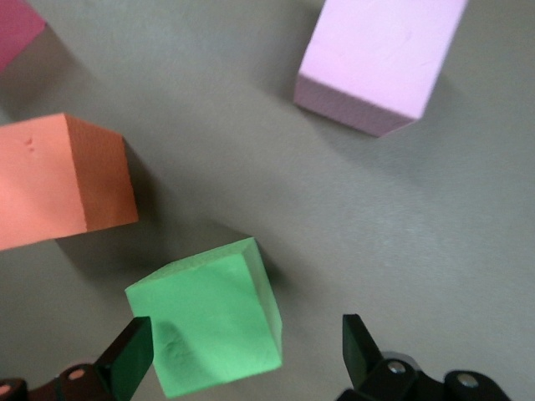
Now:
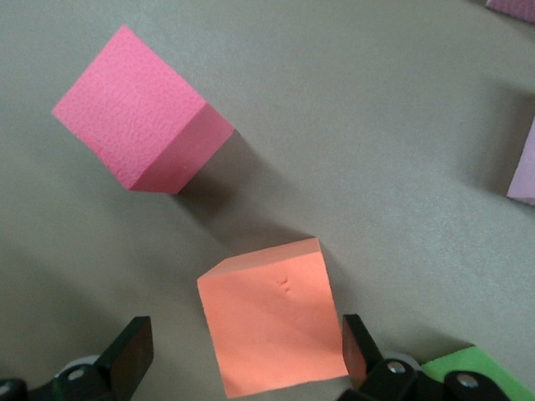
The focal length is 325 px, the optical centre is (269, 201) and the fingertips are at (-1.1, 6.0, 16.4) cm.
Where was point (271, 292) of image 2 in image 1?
[15, 152]
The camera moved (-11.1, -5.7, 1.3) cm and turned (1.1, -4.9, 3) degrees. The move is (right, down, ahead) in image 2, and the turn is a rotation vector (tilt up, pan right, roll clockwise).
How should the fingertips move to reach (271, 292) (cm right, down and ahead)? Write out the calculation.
Same point in image 1: (15, 152)
Lens distortion: small
Without the rotation = (15, 152) rotated by (-1.1, 4.9, -3) degrees = (56, 173)
Parallax in x = 56 - 271 = -215 px
Pixels from centre = 56 - 269 = -213 px
Depth = (focal length * move right - pixels from centre * move ahead) / parallax = (325 * (-11.1) - (-213) * 1.3) / (-215) = (-3607.5 - (-276.9)) / (-215) = -3330.6 / (-215) = 15.5 cm
Right of the camera = (x - centre x) * depth / focal length = (271 - 269) * 15.5 / 325 = 0.1 cm
Down from the camera = (y - centre y) * depth / focal length = (292 - 201) * 15.5 / 325 = 4.3 cm
Offset = (right, down, depth) - fingertips = (0.1, 4.3, 15.5) - (-1.1, 6.0, 16.4) = (1.2, -1.7, -0.9) cm
Between the fingers? maybe
